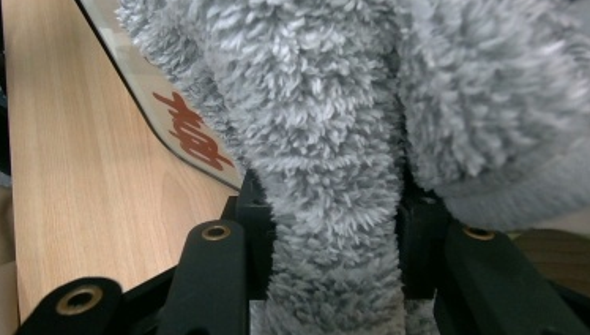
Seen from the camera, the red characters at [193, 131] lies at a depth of 194 millimetres.
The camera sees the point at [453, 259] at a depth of 67 millimetres.
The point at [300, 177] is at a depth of 73 millimetres.
